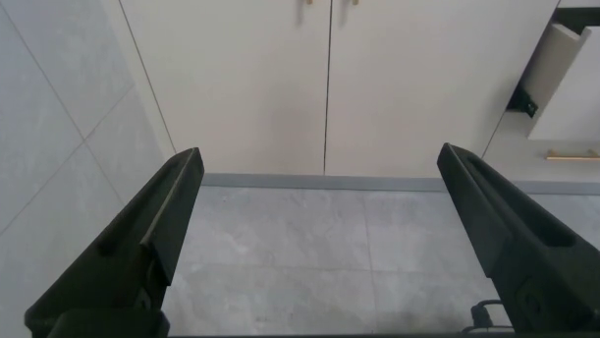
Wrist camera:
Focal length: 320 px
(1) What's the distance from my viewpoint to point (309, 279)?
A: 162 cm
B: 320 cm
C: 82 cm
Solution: C: 82 cm
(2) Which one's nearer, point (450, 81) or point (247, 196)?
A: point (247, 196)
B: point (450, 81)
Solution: B: point (450, 81)
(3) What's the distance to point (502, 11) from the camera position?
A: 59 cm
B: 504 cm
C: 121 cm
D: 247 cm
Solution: A: 59 cm
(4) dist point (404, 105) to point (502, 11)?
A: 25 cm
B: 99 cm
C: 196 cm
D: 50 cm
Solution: A: 25 cm
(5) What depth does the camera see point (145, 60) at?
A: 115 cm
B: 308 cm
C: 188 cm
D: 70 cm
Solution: D: 70 cm
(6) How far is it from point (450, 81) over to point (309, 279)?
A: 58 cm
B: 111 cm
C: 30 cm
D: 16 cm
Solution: A: 58 cm
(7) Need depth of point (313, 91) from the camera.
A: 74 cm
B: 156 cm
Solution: A: 74 cm
